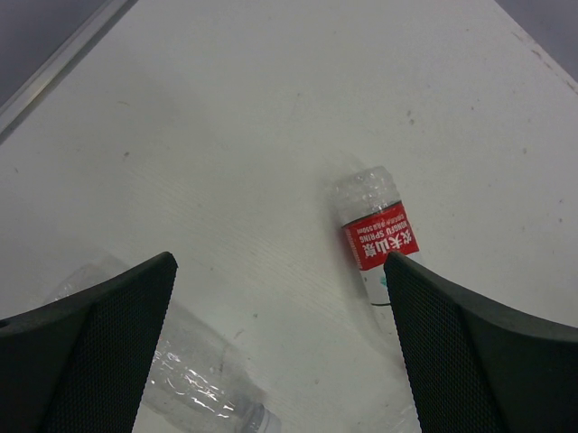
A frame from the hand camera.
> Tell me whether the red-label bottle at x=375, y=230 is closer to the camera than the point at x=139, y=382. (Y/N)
N.
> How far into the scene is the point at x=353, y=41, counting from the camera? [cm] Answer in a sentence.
From the viewpoint of this photo, the point at x=353, y=41 is 40.4 cm away.
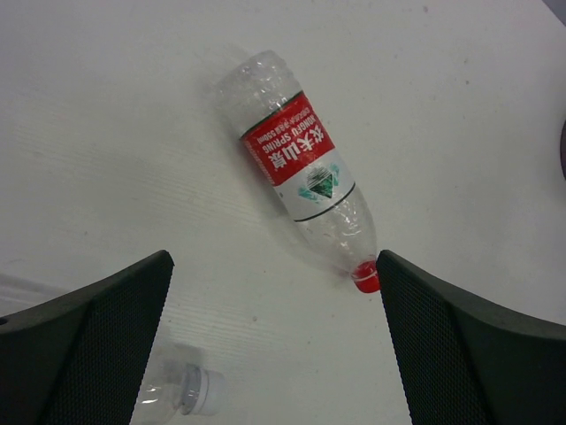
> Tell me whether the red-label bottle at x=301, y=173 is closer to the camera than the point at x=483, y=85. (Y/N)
Y.
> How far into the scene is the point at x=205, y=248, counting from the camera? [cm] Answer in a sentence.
From the viewpoint of this photo, the point at x=205, y=248 is 28.5 cm away.
